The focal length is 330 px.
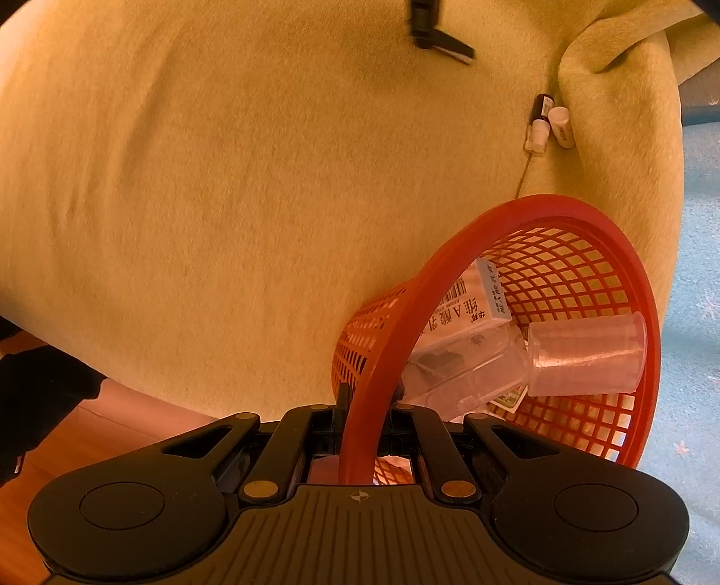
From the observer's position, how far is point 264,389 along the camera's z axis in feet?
0.937

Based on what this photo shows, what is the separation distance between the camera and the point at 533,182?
0.310 m

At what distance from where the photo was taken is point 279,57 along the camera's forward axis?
0.775ft

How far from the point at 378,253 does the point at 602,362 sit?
0.202 metres

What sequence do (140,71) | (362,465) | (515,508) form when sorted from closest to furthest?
(515,508)
(362,465)
(140,71)

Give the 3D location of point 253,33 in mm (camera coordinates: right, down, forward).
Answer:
(-105, -261, 219)

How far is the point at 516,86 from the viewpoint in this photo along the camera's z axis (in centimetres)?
30.0

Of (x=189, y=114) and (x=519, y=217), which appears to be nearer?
(x=519, y=217)

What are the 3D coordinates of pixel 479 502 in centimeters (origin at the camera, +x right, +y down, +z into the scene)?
(2.2, 3.6, 5.3)

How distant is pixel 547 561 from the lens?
0.034 m

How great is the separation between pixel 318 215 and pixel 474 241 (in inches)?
7.81

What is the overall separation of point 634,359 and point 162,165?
14.41 inches

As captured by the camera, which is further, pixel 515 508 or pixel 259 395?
pixel 259 395

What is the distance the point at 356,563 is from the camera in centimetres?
3.8

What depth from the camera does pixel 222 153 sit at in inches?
9.40

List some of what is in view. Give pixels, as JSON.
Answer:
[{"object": "labelled box", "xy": [476, 307]}, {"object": "blue floor", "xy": [701, 270]}, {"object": "black tube", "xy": [456, 47]}, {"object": "red mesh basket", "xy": [539, 212]}, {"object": "clear bottle", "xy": [459, 365]}, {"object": "clear plastic cup", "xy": [585, 355]}]

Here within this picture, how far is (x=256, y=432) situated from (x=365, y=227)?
0.752 ft

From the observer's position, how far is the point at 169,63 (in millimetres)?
204
